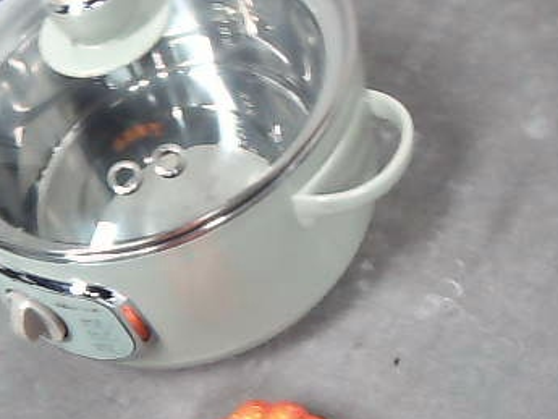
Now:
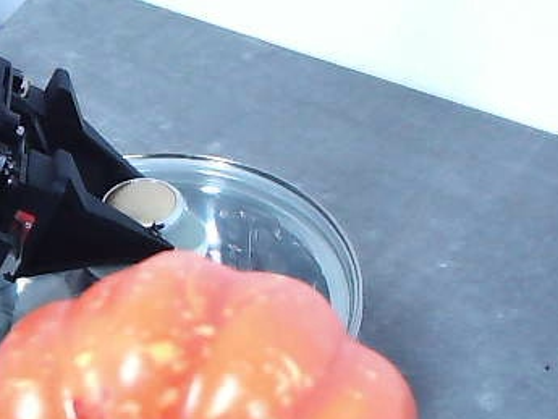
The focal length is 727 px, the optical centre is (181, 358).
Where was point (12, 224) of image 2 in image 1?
moved
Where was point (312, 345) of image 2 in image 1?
moved
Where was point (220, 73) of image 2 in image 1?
out of view
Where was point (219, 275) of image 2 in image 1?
moved
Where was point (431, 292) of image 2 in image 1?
[465, 22]
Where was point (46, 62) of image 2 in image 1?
out of view
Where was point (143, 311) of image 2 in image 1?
moved
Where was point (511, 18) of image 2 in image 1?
out of view
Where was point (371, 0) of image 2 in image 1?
out of view
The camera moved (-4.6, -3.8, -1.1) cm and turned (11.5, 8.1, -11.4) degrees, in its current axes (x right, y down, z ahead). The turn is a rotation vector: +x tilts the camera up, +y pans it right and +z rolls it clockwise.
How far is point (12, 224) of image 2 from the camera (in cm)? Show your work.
Same point in image 1: it moved, so can't triangulate
Estimated depth ≈ 34.6 cm
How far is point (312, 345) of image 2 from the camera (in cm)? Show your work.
Same point in image 1: it moved, so can't triangulate
Estimated depth ≈ 10.5 cm
